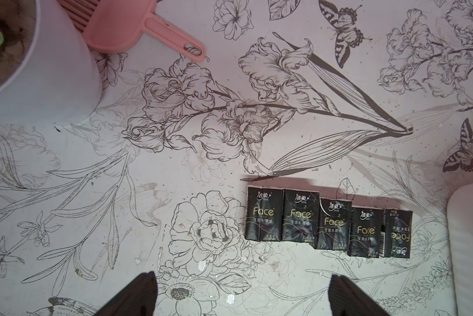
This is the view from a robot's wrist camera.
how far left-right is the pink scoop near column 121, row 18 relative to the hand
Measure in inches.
left by 6.0 in
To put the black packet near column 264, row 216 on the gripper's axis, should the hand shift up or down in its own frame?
down
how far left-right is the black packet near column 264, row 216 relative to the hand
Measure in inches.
right by 0.9 in
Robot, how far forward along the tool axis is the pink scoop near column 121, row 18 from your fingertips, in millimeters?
233 mm
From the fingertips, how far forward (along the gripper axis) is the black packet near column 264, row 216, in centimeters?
13.2 cm
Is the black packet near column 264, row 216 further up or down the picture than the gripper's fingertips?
up
